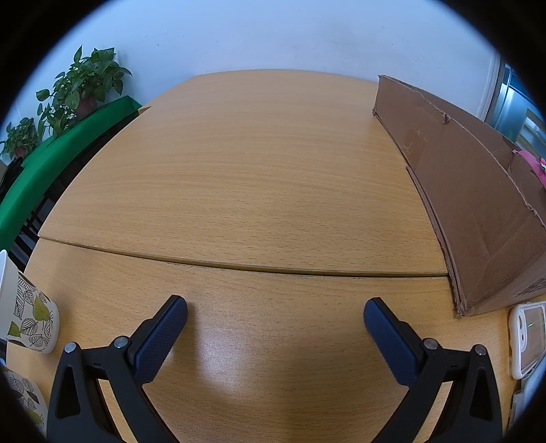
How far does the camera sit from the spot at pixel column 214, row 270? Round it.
I'd estimate 13 cm.

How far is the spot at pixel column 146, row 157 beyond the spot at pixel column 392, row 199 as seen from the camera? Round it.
About 4 cm.

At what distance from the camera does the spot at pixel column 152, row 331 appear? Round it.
7 cm or so.

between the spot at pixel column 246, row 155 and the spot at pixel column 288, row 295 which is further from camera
The spot at pixel column 246, row 155 is further away.

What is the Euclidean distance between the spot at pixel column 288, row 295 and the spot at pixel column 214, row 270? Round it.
I get 5 cm.

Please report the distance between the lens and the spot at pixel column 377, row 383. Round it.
Roughly 8 cm.

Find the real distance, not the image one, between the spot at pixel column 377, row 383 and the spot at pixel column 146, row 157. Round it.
Around 30 cm, point to point.

